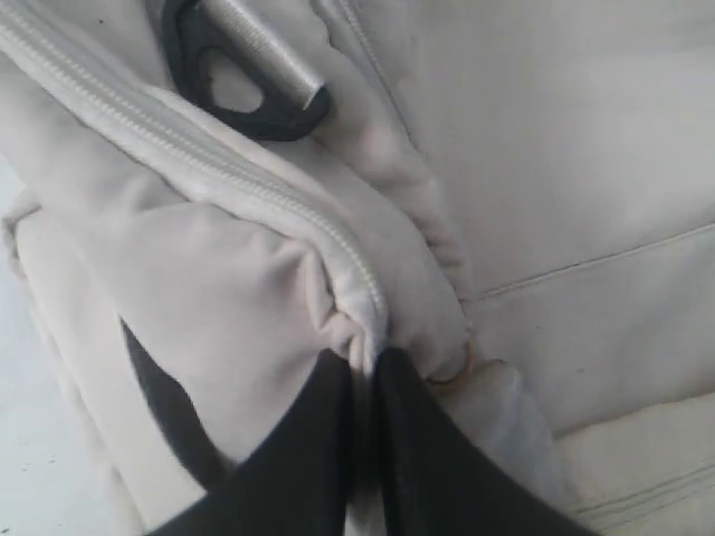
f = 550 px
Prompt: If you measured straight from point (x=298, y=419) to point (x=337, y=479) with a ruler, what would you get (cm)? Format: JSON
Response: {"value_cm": 2}

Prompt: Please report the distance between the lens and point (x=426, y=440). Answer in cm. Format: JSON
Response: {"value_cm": 8}

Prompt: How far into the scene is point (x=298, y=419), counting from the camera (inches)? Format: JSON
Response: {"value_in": 3}

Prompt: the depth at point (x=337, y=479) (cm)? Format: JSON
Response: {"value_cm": 7}

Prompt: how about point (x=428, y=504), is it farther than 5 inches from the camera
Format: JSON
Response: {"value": false}

